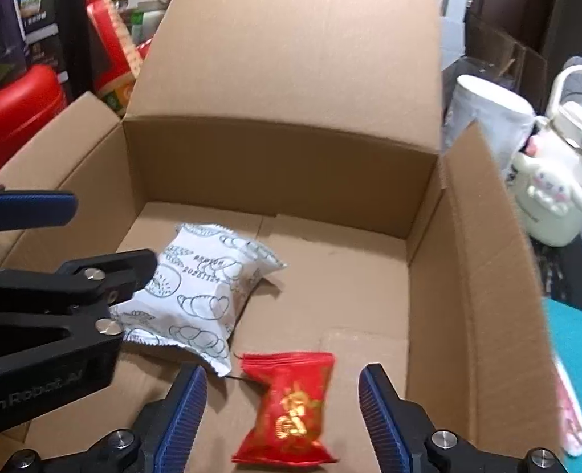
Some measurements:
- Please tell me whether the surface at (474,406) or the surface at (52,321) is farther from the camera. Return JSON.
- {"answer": "surface at (474,406)"}
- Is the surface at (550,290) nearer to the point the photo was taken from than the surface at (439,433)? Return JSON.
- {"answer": false}
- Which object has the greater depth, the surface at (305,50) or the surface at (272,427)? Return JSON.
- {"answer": "surface at (305,50)"}
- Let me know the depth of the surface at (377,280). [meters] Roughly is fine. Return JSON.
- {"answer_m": 0.25}
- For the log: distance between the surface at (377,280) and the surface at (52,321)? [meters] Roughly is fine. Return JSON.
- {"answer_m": 0.21}
